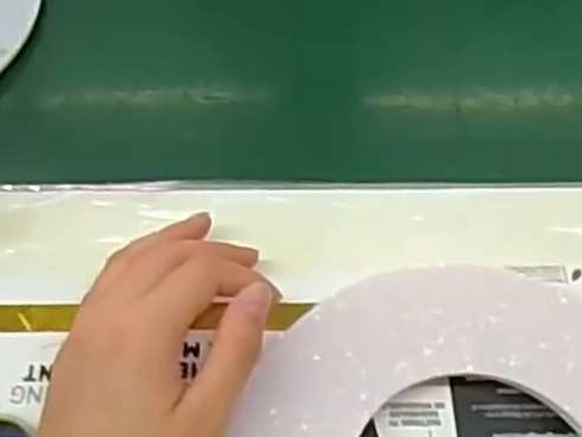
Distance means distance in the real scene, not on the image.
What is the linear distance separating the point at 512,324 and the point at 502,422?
0.040 m

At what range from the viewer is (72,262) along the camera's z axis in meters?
0.405

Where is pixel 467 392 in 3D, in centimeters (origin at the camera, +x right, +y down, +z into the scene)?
(7.3, 7.2, 37.5)

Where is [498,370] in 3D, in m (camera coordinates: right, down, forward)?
(0.083, 0.061, 0.362)

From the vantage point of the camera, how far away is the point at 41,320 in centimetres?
38.7

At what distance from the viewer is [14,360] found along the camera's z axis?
37.3cm

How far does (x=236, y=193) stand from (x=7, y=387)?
13.9 centimetres

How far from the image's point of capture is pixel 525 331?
0.366m

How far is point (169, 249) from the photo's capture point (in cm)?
35.3

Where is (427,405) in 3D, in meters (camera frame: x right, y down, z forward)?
(0.056, 0.077, 0.372)

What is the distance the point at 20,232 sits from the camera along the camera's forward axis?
0.404 meters

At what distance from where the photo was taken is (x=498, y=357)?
1.188ft

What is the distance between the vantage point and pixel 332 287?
38.0 centimetres

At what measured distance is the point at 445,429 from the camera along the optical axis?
36.7 centimetres
